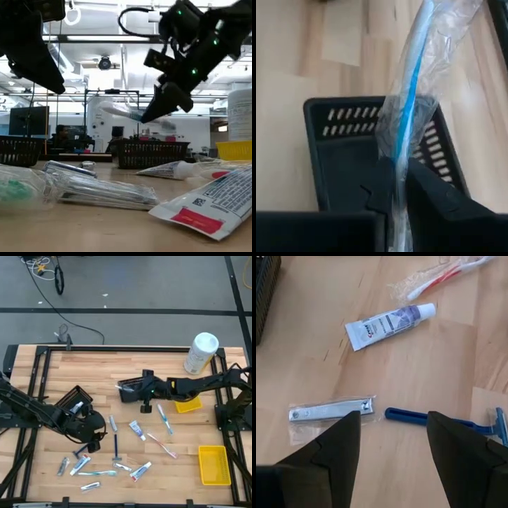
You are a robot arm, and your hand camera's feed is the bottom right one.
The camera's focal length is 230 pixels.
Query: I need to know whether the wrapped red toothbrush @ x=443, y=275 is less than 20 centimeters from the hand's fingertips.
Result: no
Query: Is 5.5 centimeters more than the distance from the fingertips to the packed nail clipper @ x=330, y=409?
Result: no
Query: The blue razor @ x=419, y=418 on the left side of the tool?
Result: no
